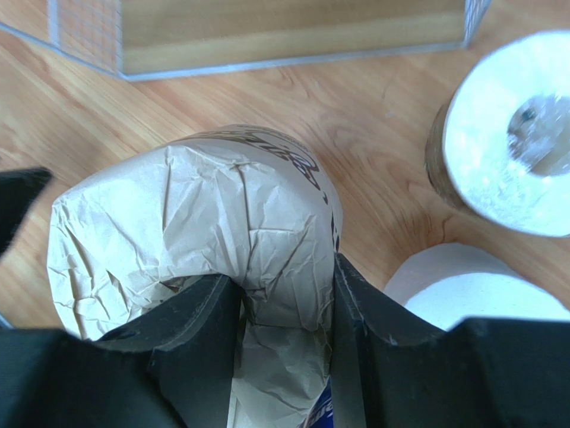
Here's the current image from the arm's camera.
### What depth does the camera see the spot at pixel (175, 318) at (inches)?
It's roughly 3.2 inches from the lens.

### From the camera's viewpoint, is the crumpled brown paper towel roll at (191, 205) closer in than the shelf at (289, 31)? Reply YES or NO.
YES.

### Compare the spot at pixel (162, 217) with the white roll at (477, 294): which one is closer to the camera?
That would be the spot at pixel (162, 217).

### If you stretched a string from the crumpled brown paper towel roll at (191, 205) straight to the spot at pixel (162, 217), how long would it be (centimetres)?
About 1.0 centimetres, straight-line.

